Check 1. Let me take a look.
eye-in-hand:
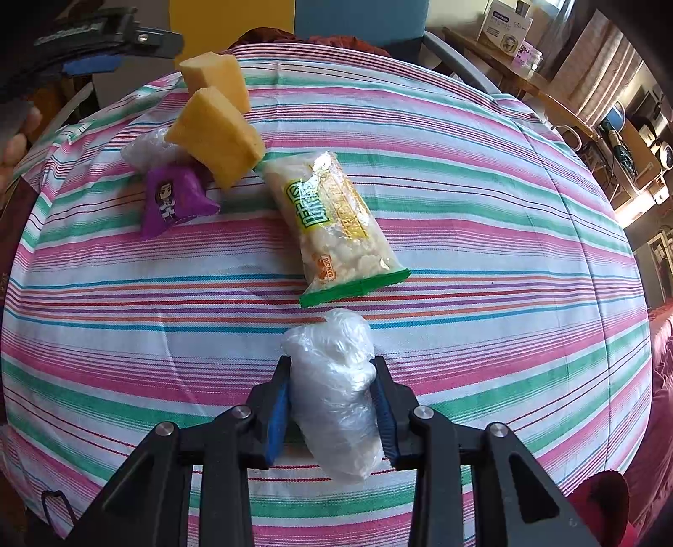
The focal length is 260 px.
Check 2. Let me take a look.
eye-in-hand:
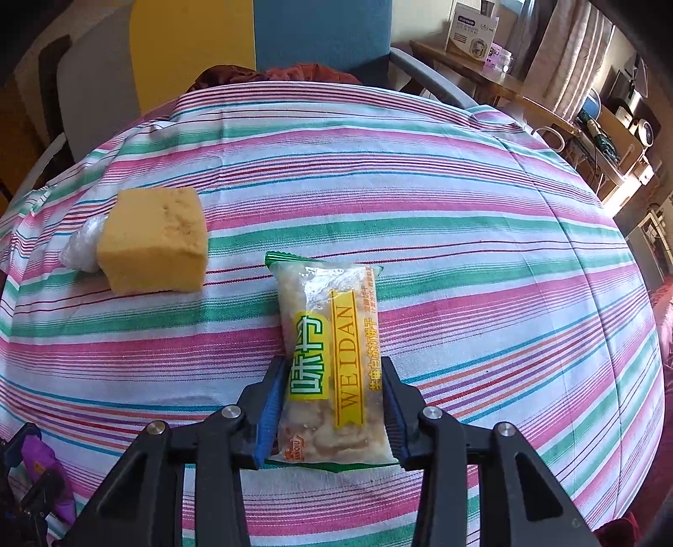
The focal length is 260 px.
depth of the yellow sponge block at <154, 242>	9.9 cm
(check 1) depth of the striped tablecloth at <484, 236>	16.4 cm
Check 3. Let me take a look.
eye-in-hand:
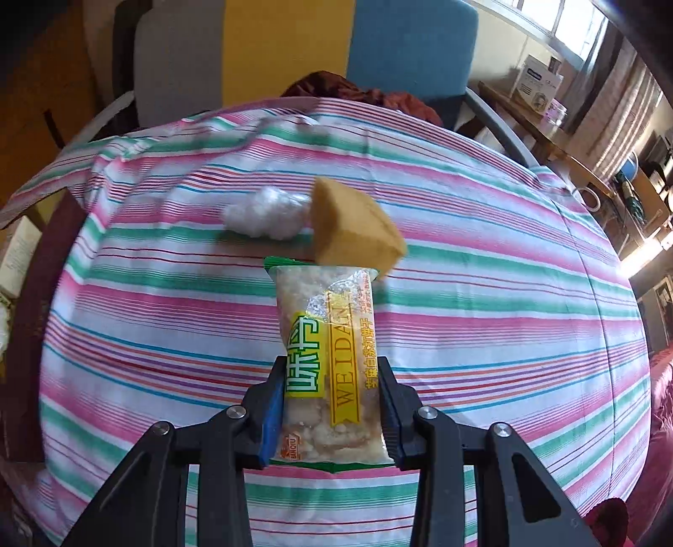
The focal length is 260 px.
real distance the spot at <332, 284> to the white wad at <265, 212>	8.5 cm
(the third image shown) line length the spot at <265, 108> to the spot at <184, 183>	17.4 cm
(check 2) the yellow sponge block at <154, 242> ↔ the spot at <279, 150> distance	13.8 cm
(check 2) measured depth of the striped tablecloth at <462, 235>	16.3 cm
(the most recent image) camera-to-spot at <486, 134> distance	86.4 cm
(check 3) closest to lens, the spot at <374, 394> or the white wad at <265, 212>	the spot at <374, 394>
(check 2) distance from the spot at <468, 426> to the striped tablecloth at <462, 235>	13.5 cm
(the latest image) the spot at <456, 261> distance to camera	20.6 cm
